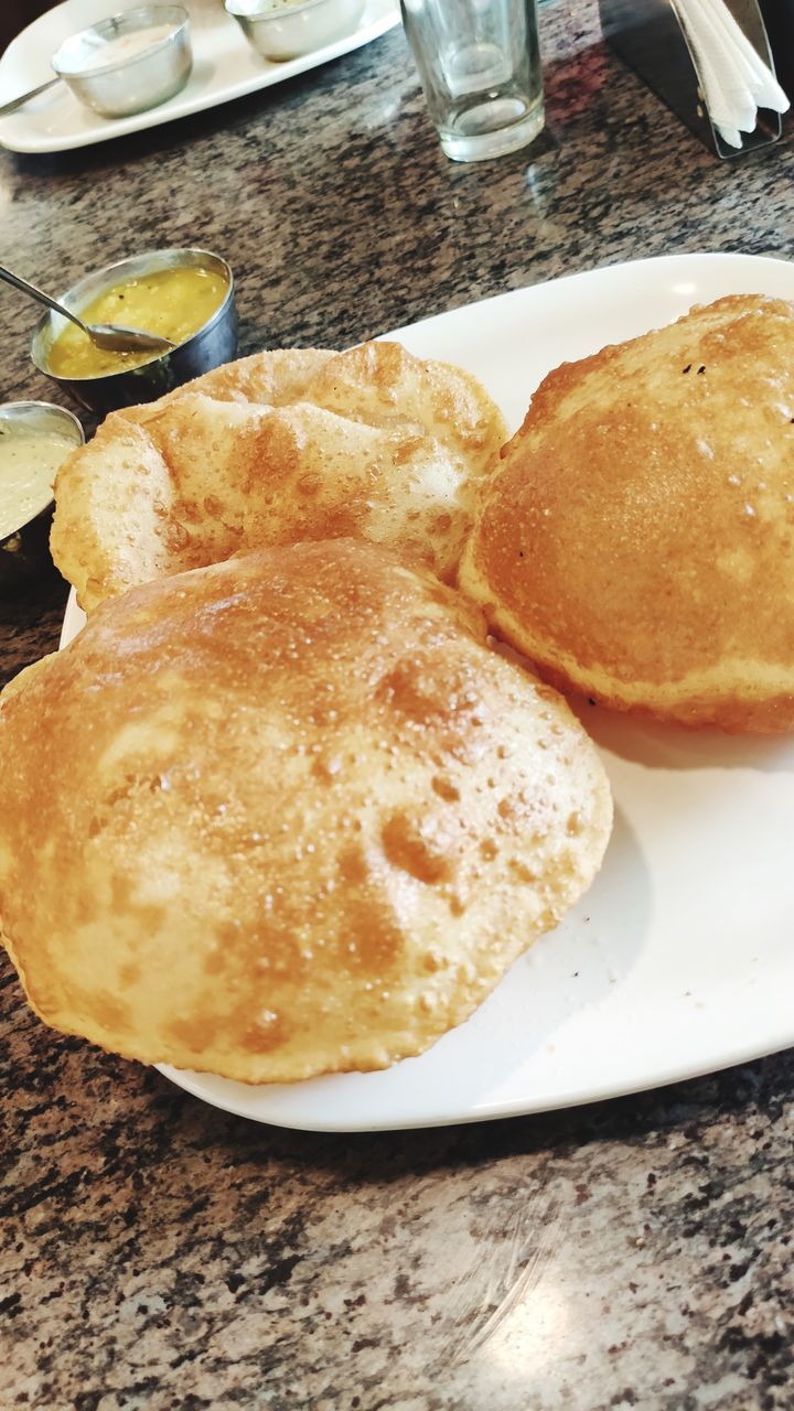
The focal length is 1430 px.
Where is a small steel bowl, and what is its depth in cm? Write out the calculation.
Position in the image: (159, 367)
Endpoints: (40, 372), (234, 303)
Span in the image = sqrt((234 - 40)^2 + (372 - 303)^2) = 206 px
Real span ≈ 8.0 cm
Distance = focal length * real span / span in the image = 1430 * 8.0 / 206 = 55.5 cm
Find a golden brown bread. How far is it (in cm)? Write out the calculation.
Position in the image: (280, 466)
Endpoints: (55, 513), (501, 419)
Span in the image = sqrt((501 - 55)^2 + (513 - 419)^2) = 456 px
Real span ≈ 14.4 cm
Distance = focal length * real span / span in the image = 1430 * 14.4 / 456 = 45.2 cm
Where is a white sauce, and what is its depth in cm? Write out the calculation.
Position in the image: (125, 46)
Endpoints: (79, 66), (172, 25)
Span in the image = sqrt((172 - 79)^2 + (66 - 25)^2) = 102 px
Real span ≈ 5.6 cm
Distance = focal length * real span / span in the image = 1430 * 5.6 / 102 = 78.5 cm
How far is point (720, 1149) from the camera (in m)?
0.360
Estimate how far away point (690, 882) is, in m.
0.388
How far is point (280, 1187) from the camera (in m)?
0.377
